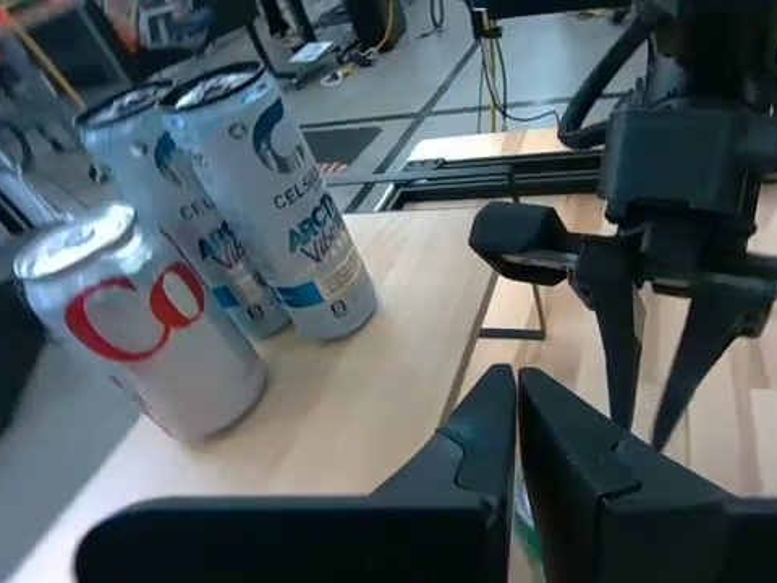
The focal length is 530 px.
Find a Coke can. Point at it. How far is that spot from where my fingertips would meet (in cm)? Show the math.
Where the fingertips would meet: pixel (516, 387), depth: about 11.0 cm
Coke can: pixel (115, 292), depth: about 22.6 cm
Forward = object depth - fingertip depth = 22.6 - 11.0 = 11.6 cm
Right of the fingertips: about -16.3 cm
Down from the fingertips: about -2.1 cm
Straight-line distance = sqrt(forward^2 + right^2 + down^2) = sqrt(11.6^2 + (-16.3)^2 + (-2.1)^2) = 20.1 cm
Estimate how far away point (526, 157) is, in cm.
70.3
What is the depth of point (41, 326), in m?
2.214
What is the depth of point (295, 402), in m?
0.298
